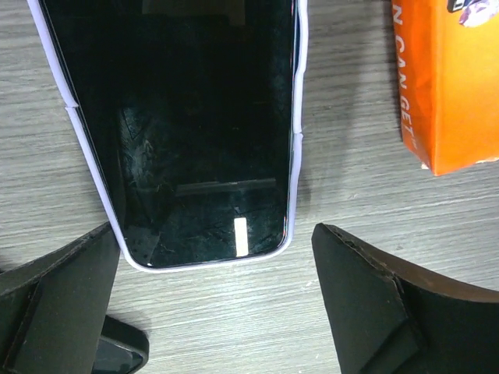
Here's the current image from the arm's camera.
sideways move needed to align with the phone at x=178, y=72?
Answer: left: 0.013 m
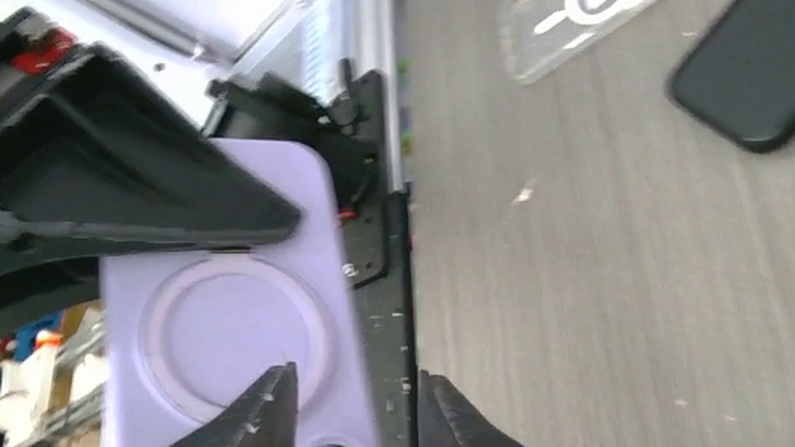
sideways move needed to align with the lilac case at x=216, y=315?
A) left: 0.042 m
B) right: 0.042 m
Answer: A)
